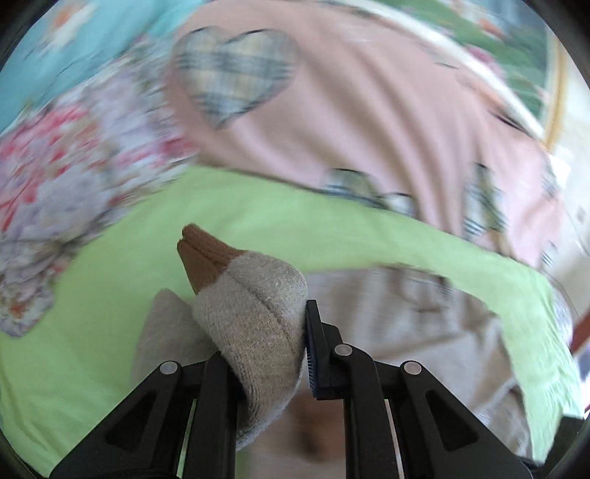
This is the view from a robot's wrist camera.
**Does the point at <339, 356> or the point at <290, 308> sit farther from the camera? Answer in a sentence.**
Checking the point at <339, 356> against the point at <290, 308>, the farther from the camera turns out to be the point at <290, 308>.

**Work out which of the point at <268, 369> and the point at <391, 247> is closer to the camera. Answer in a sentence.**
Checking the point at <268, 369> against the point at <391, 247>, the one with less depth is the point at <268, 369>.

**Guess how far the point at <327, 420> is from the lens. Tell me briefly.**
The depth at the point at <327, 420> is 161 millimetres.

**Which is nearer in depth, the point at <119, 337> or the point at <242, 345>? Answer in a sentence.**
Of the point at <119, 337> and the point at <242, 345>, the camera is closer to the point at <242, 345>.

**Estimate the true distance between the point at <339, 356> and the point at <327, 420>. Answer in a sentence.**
The real-world distance between the point at <339, 356> and the point at <327, 420> is approximately 151 millimetres.

